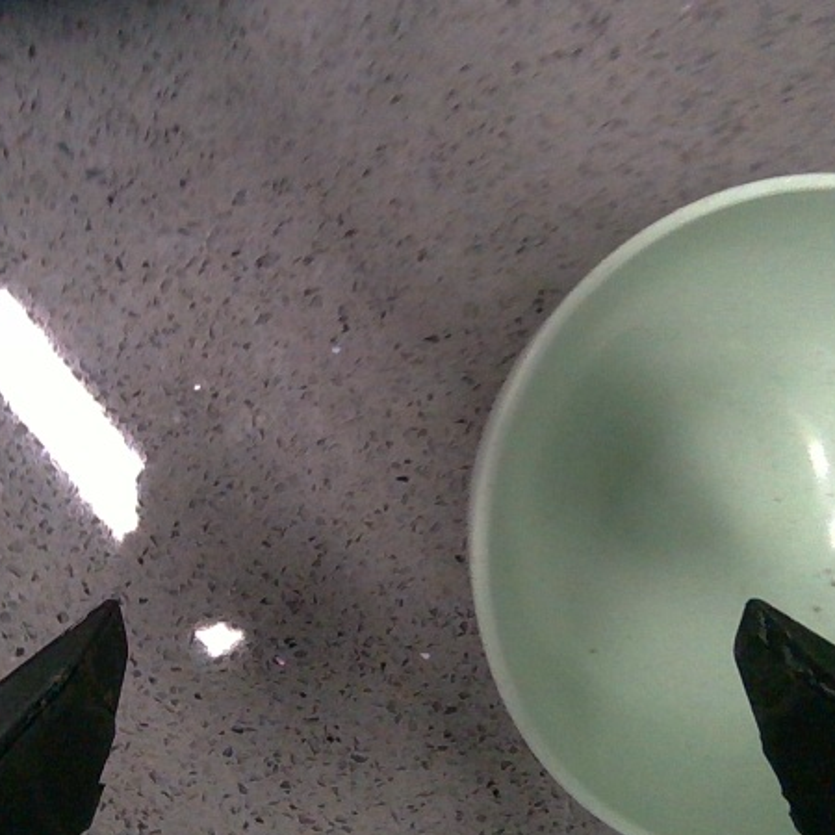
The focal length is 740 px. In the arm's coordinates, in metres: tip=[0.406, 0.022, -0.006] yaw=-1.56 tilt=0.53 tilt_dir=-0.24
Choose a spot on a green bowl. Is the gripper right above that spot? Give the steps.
Green bowl: pixel (717, 435)
Spot straight below the gripper: (341, 543)
Gap right in the picture ≈ 0.091 m
Gap up in the picture ≈ 0.027 m
Picture right, in the arm's axes = (cos(yaw), sin(yaw)) = (cos(-1.56), sin(-1.56)) = (0.011, -1.000)
Picture up, in the arm's axes = (-sin(yaw), cos(yaw)) = (1.000, 0.011)
Move = gap right × picture right + gap up × picture up = 0.091 × (0.011, -1.000) + 0.027 × (1.000, 0.011) = (0.028, -0.091) m
New position = tip + move = (0.406, 0.022) + (0.028, -0.091) = (0.434, -0.069) m
Length of the move = √(0.028² + (-0.091)²) = 0.095 m
Lined up (within 0.02 m)? 0.095 ≥ 0.02, so no
